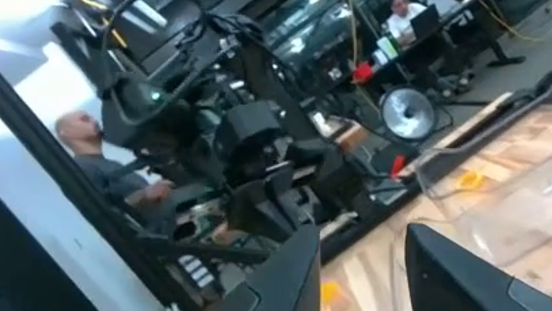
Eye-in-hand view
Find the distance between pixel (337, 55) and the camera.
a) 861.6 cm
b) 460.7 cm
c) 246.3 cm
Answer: b)
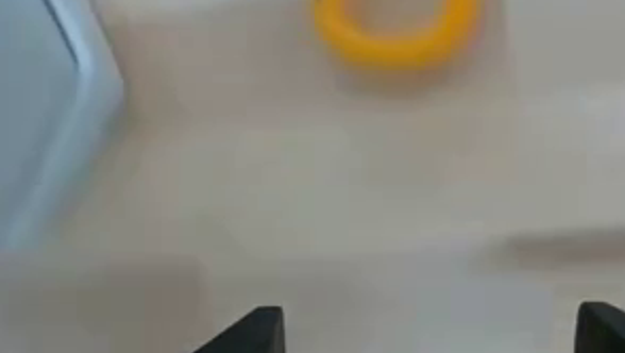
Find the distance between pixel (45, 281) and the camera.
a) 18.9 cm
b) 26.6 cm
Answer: b)
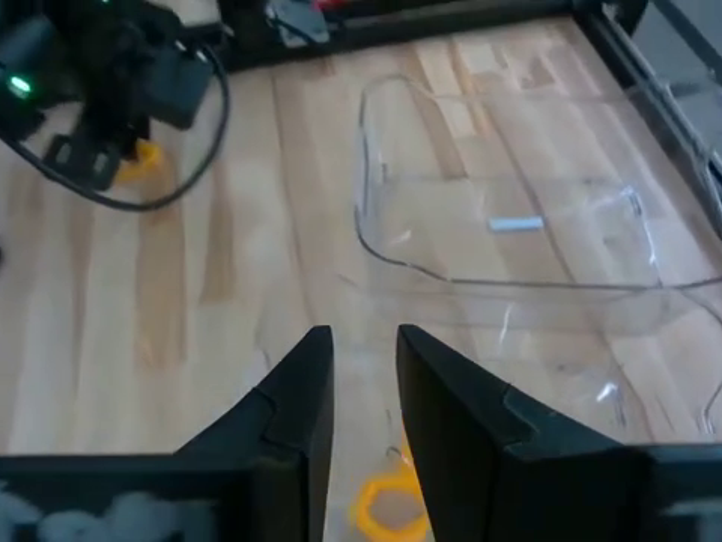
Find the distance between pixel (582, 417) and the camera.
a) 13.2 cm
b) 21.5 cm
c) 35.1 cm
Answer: c)
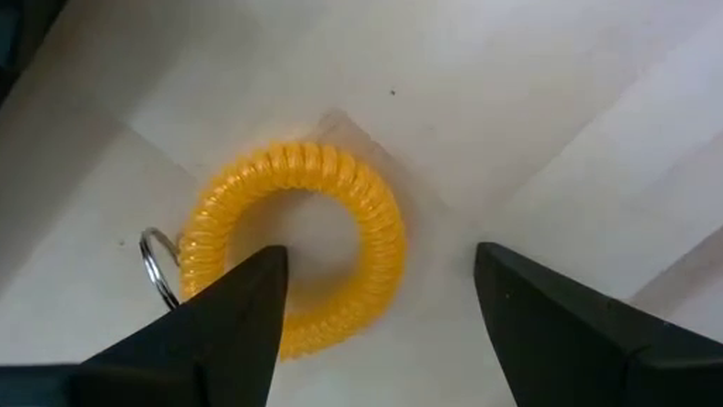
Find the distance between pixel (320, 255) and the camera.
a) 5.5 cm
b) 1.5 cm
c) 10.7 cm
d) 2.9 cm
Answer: c)
